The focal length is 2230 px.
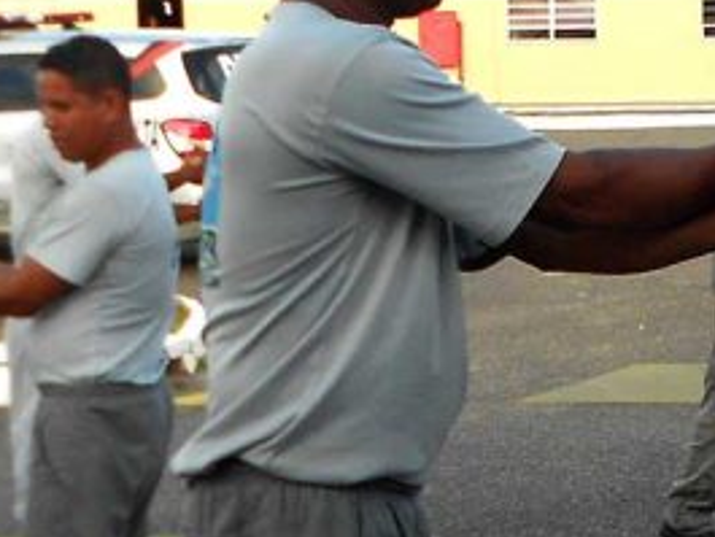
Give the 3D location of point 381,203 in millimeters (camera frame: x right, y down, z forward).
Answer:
(32, -81, 2789)

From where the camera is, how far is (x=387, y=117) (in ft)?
8.84

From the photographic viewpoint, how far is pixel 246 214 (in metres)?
2.82

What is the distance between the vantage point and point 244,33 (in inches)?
653

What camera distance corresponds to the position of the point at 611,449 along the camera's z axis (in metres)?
8.80

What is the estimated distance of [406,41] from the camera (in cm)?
278

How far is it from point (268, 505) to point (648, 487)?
5.34 meters

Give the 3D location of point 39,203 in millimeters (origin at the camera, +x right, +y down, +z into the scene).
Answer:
(-721, -147, 5174)

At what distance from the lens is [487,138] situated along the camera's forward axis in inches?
107

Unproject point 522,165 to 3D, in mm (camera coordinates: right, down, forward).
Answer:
(204, -126, 2738)

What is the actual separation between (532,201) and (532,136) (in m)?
0.08

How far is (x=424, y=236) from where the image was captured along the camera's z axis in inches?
112

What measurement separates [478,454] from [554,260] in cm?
593

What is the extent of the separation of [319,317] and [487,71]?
3388mm

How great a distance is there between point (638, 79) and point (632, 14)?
6.70 feet

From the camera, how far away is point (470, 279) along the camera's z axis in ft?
48.9

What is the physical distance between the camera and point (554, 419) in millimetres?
9589
